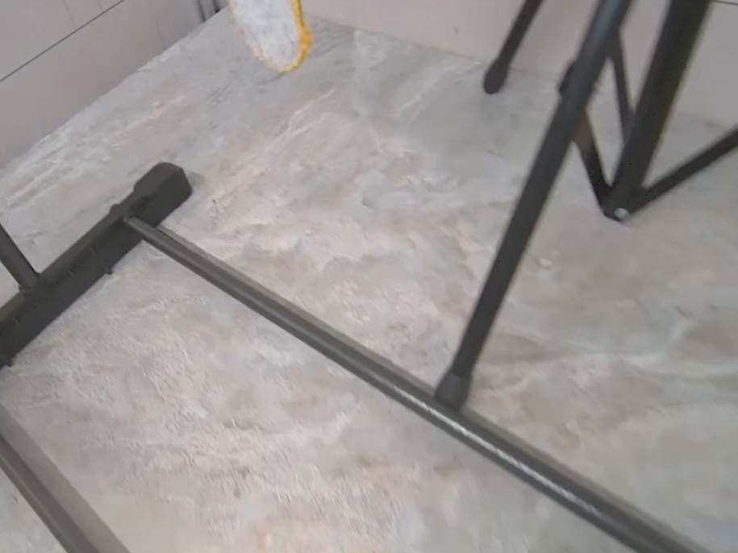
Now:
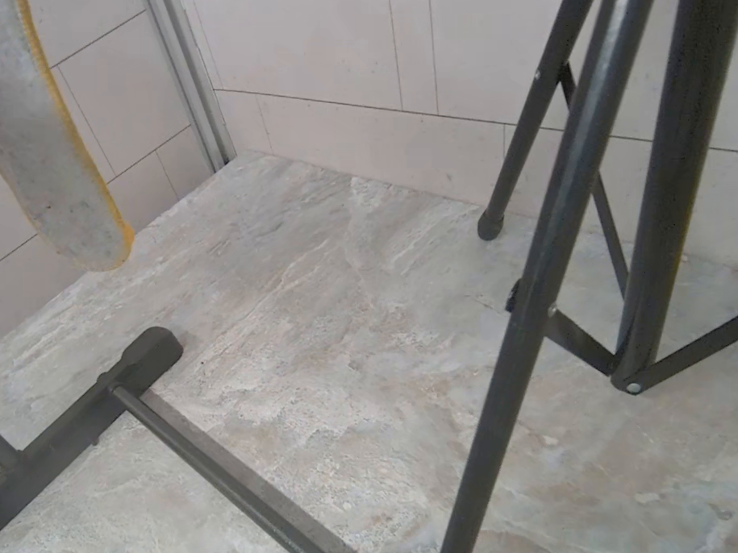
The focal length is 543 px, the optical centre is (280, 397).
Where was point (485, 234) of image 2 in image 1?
[490, 87]
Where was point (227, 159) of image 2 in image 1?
[218, 6]
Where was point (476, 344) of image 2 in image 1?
[481, 185]
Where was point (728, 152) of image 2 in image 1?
[724, 4]
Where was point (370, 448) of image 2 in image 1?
[385, 272]
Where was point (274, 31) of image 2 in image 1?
out of view
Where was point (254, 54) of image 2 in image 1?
out of view
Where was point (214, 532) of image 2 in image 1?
[241, 343]
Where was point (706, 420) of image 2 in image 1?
[676, 245]
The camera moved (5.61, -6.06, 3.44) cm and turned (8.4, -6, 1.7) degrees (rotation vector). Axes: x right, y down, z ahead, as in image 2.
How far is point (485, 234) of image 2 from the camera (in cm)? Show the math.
Match in image 1: (490, 87)
Lens distortion: small, but non-square pixels can throw off triangulation
Depth ≈ 43.3 cm
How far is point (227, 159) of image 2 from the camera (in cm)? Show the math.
Match in image 1: (218, 6)
Lens distortion: small, but non-square pixels can throw off triangulation
Depth ≈ 71.3 cm
